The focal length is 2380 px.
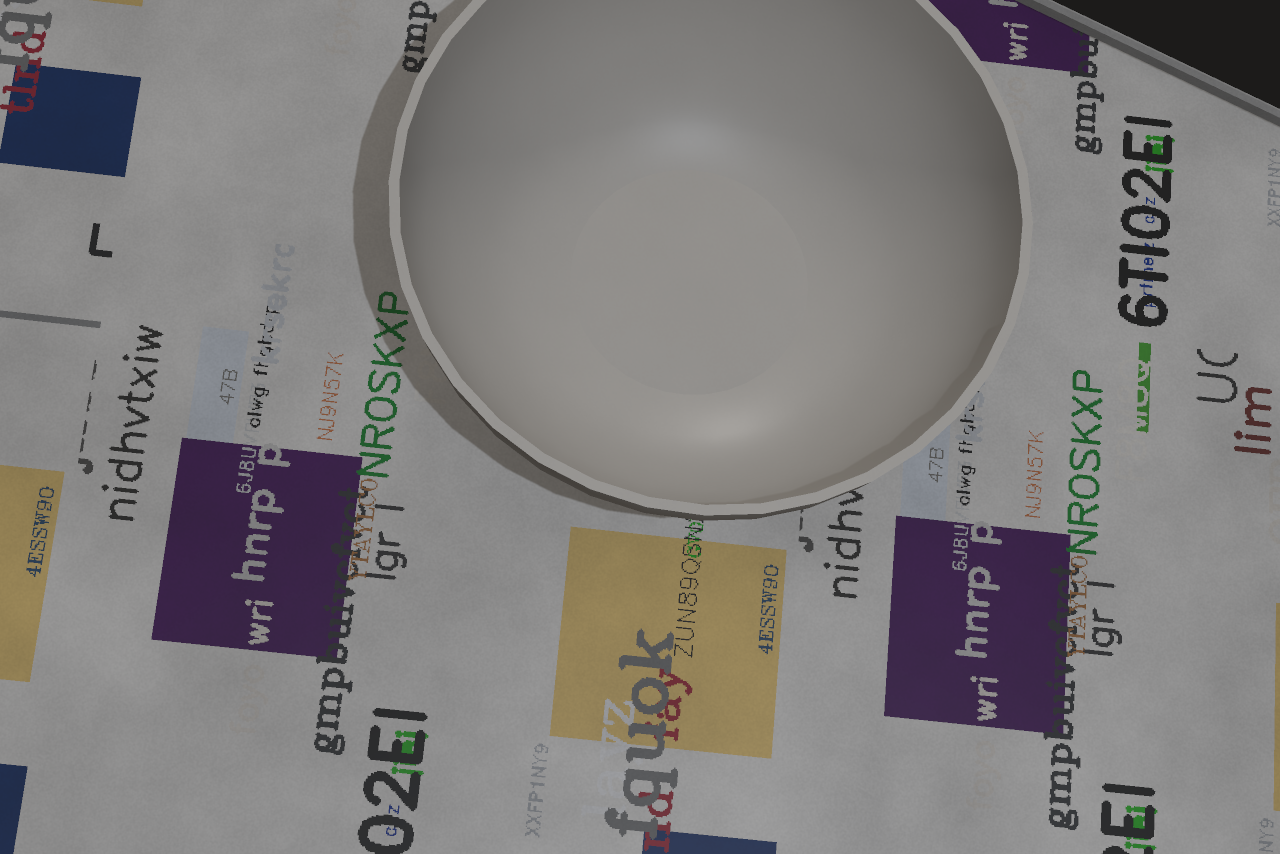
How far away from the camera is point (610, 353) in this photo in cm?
72.9

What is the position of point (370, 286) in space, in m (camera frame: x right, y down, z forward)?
(-0.083, -0.043, 0.733)

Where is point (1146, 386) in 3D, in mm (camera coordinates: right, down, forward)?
(159, -13, 745)

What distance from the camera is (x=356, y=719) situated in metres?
0.69

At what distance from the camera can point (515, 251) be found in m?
0.73

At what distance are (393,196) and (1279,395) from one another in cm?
28.7

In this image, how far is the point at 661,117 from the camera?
747mm

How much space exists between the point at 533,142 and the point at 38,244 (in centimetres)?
15.4

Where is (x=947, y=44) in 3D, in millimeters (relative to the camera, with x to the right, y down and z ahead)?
(90, -113, 700)

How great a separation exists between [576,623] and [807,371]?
10.5 centimetres

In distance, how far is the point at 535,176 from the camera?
0.73 m

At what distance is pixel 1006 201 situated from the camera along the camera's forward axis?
69.4cm

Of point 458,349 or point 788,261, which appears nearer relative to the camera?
point 458,349

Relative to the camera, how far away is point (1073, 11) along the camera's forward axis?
77.2 cm

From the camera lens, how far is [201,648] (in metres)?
0.70

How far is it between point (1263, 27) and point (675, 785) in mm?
314

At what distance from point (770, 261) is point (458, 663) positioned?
0.521 feet

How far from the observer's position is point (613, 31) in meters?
0.73

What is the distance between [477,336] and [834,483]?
11.6cm
